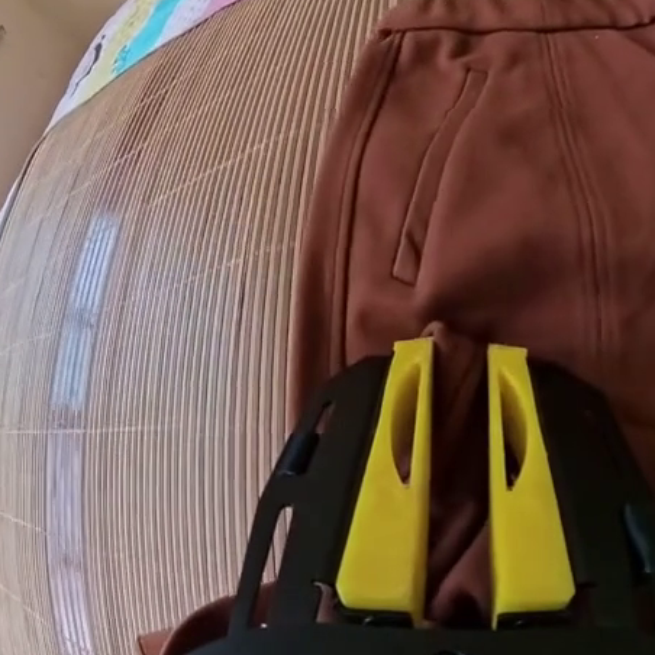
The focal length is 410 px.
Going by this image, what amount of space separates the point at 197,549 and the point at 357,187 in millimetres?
214

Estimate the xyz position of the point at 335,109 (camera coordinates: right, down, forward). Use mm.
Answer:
(-3, -147, 264)

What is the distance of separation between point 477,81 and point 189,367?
0.241 meters

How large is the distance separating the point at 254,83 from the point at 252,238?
0.180 metres

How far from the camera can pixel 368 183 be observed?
21.4 cm

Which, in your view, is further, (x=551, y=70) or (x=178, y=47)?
(x=178, y=47)

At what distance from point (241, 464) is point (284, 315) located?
8.0 centimetres

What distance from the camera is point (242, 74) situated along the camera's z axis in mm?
360

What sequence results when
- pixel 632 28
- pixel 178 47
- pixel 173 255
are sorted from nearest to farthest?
pixel 632 28 → pixel 173 255 → pixel 178 47

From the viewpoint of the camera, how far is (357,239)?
20.4 centimetres

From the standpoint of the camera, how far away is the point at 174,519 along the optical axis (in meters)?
0.225

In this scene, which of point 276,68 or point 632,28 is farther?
point 276,68

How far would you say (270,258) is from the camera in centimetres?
24.3

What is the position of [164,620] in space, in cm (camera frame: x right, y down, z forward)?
(-11.4, 17.0, 21.1)

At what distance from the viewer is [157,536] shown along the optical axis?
9.06 inches

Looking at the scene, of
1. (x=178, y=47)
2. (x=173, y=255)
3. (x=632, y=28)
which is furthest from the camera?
(x=178, y=47)

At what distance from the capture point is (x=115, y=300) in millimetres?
330

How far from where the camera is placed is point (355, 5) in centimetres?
31.8

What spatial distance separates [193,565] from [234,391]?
10.1cm

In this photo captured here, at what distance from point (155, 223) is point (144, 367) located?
0.398 feet

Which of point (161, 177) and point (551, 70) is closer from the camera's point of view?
point (551, 70)

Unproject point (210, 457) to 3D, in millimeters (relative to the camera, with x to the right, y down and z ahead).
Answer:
(-67, 68, 222)

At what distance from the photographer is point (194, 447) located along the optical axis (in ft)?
0.756
